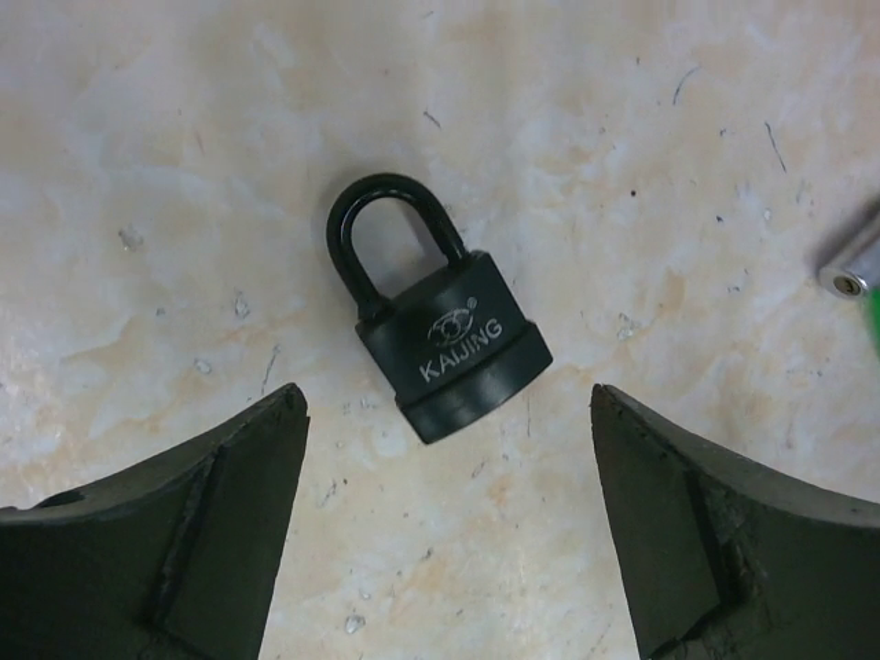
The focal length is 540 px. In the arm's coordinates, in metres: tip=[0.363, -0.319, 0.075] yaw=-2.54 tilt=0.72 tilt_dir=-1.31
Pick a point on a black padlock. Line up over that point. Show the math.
Black padlock: at (454, 344)
Spot straight below the gripper: (424, 369)
Gap right in the image ≈ 0.011 m
Gap up in the image ≈ 0.008 m
Image right, in the arm's axes = (cos(yaw), sin(yaw)) = (cos(-2.54), sin(-2.54)) = (-0.824, -0.566)
Image up, in the arm's axes = (-sin(yaw), cos(yaw)) = (0.566, -0.824)
Move = gap right × image right + gap up × image up = 0.011 × (-0.824, -0.566) + 0.008 × (0.566, -0.824) = (-0.005, -0.013) m
Target = tip + move = (0.363, -0.319) + (-0.005, -0.013) = (0.358, -0.332) m
Length of the move = √((-0.005)² + (-0.013)²) = 0.014 m
Lined up before the move (within 0.02 m)? 0.014 < 0.02, so yes
